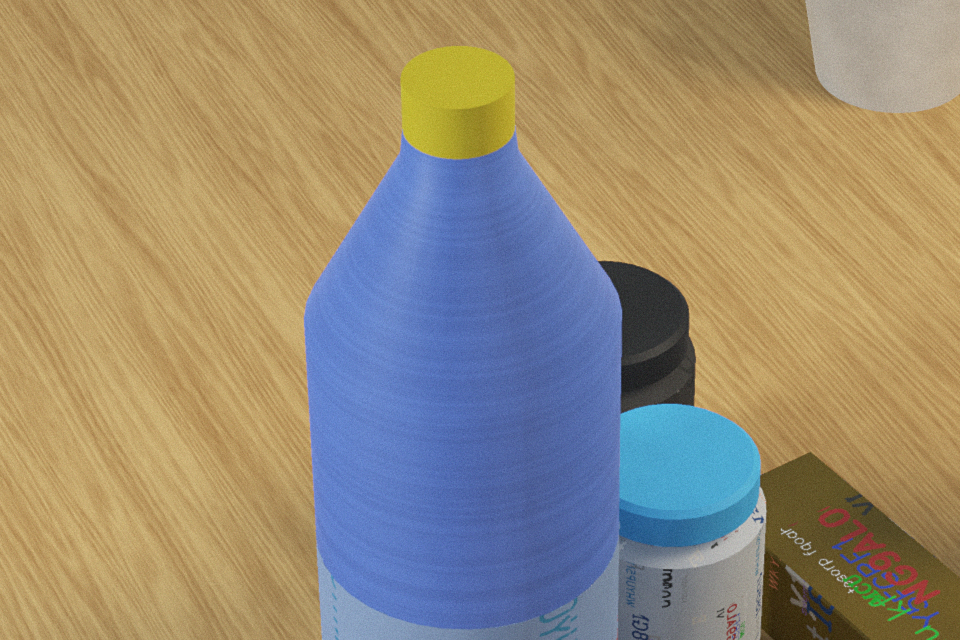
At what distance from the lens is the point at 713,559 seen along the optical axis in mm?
1049

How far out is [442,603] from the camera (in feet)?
3.12

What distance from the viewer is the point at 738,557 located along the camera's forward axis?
1.05 m

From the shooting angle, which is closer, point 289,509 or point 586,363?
point 586,363

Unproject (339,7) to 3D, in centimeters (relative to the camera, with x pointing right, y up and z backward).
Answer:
(-6.2, 13.8, -150.3)

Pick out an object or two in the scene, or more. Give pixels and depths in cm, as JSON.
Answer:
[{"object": "jar", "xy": [689, 527], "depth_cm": 104.1}]

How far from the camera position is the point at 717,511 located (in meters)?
1.04

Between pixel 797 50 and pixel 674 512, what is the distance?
18.59 inches

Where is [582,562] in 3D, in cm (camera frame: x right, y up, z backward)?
(2.9, -6.8, -96.0)

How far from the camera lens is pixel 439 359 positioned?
90.6 centimetres

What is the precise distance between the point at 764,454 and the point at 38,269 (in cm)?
30.4

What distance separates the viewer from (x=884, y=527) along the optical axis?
1165 millimetres

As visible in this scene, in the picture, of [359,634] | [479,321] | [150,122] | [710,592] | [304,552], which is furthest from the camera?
[150,122]

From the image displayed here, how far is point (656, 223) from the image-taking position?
4.498ft

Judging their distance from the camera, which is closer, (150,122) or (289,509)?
(289,509)

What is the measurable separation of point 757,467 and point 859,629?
0.321 feet

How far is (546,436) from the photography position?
92.1 cm

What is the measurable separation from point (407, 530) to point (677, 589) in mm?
143
